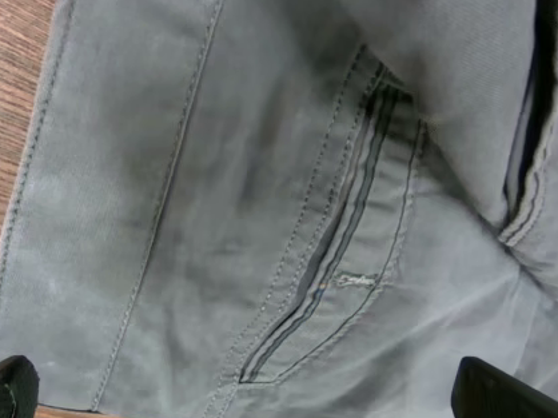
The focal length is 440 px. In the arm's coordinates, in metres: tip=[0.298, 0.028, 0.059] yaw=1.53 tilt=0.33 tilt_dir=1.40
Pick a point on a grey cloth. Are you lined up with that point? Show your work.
Grey cloth: at (343, 198)
Going straight down, the gripper lands at: (180, 225)
Offset right in the image ≈ 0.064 m
Offset up in the image ≈ 0.004 m
Image right, in the arm's axes = (cos(yaw), sin(yaw)) = (cos(1.53), sin(1.53)) = (0.041, 0.999)
Image up, in the arm's axes = (-sin(yaw), cos(yaw)) = (-0.999, 0.041)
Move = offset right · image right + offset up · image up = 0.064 · (0.041, 0.999) + 0.004 · (-0.999, 0.041) = (-0.001, 0.064) m
Goal = tip + move = (0.298, 0.028) + (-0.001, 0.064) = (0.297, 0.092) m
Length of the move = √((-0.001)² + 0.064²) = 0.064 m
Lined up (within 0.02 m)? 0.064 ≥ 0.02, so no
